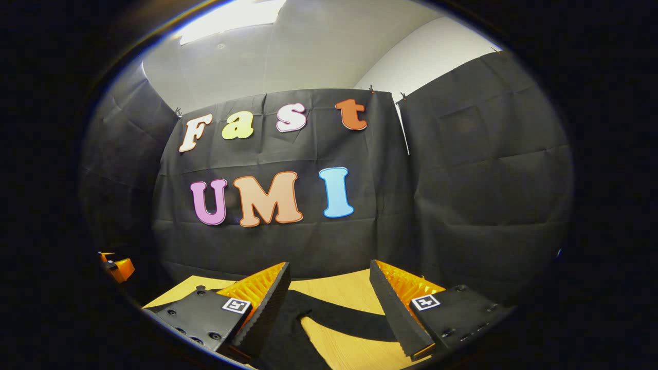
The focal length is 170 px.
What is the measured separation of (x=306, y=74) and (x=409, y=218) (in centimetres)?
404.3

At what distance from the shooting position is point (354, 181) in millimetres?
916

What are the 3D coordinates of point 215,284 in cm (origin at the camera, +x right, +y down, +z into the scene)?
(-55.9, 48.4, 61.7)

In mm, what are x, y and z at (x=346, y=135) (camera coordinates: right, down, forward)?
(129, -453, 953)

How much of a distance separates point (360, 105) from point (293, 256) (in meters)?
1.188

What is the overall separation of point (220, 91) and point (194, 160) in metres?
3.268

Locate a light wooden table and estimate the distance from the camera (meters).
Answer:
[354,288], 0.633 meters

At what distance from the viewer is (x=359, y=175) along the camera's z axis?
0.923m

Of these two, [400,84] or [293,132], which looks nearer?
[293,132]

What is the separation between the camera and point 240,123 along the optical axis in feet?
2.990

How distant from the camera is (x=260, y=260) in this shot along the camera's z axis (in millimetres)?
828

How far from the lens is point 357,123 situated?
969 millimetres

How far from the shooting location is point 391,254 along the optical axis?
0.874 m

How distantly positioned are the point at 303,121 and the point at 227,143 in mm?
505

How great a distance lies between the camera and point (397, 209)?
912 mm

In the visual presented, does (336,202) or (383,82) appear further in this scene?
(383,82)

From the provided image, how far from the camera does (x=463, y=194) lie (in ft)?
2.238
